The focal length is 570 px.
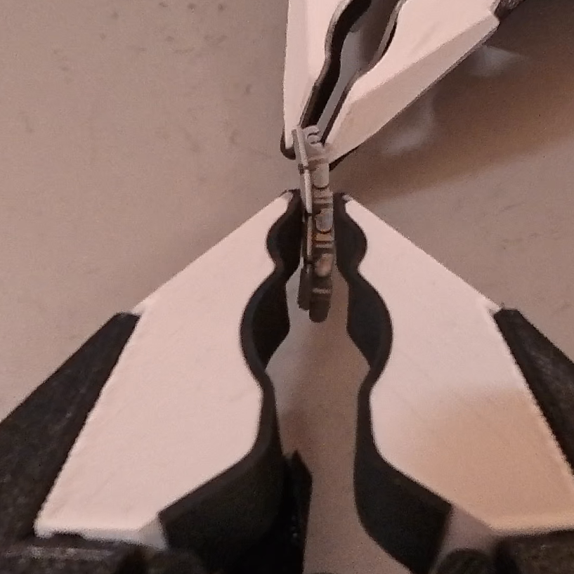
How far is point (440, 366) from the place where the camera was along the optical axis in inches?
3.29

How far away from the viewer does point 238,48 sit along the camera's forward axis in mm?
211

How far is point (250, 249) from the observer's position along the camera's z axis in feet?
0.365

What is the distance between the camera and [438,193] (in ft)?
0.658
